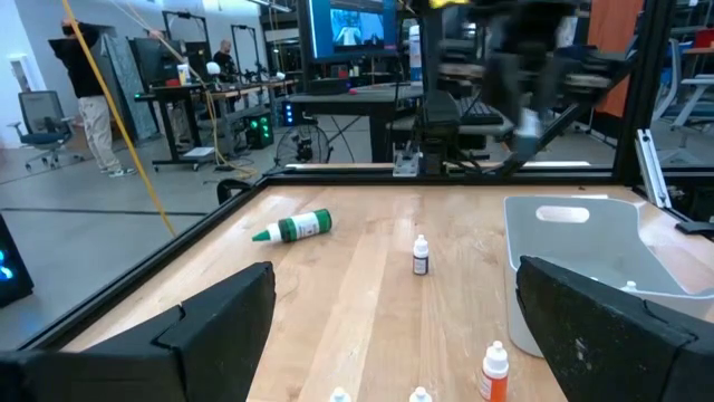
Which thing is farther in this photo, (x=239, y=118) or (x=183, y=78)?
(x=239, y=118)

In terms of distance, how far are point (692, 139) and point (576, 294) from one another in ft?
13.833

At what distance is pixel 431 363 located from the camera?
1.017 feet

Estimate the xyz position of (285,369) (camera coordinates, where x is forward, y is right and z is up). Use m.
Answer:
(0.314, -0.066, -0.144)

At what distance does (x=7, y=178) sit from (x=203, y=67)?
2817mm

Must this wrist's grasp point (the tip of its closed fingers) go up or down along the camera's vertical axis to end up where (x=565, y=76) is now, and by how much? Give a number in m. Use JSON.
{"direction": "up", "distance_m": 0.152}

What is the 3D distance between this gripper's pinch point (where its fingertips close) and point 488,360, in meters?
0.200

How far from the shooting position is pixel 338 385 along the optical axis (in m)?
0.295

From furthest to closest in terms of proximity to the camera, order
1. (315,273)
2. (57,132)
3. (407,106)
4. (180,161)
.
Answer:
(57,132) > (180,161) > (407,106) > (315,273)

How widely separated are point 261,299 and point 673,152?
13.120 ft

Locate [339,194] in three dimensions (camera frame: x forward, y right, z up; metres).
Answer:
(0.731, -0.041, 0.020)

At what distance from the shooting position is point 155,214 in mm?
3025

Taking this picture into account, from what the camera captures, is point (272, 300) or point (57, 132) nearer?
point (272, 300)

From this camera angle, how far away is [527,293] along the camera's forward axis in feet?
0.327

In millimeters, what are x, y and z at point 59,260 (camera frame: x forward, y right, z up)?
(2354, -1982, -370)

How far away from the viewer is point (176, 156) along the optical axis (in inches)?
167.05

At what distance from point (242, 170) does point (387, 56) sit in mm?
2662

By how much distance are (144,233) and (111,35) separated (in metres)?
3.663

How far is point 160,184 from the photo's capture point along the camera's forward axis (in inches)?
148.39

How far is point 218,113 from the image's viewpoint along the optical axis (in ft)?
14.733

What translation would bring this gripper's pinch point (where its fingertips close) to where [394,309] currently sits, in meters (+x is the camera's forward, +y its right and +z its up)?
(0.272, 0.026, -0.092)

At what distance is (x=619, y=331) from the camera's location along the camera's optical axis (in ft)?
0.225

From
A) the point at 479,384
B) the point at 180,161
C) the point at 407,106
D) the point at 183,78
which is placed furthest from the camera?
the point at 180,161

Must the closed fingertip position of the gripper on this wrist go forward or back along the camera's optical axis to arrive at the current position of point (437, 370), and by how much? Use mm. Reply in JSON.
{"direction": "forward", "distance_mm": 194}

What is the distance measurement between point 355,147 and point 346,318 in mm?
2880

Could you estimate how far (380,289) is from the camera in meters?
0.418

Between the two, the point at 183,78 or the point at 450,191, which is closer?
the point at 450,191
